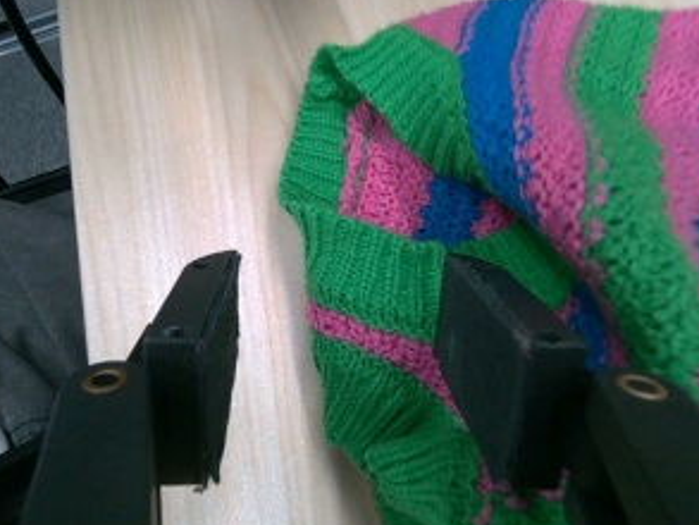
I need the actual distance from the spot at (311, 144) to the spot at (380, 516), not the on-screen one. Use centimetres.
10.1 cm
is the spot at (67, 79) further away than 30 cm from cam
No
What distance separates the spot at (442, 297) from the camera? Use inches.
4.0 in
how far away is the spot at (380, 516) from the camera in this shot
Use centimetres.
11.6 cm
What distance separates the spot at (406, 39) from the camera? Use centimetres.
14.3 cm
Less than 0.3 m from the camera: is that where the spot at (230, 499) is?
Yes
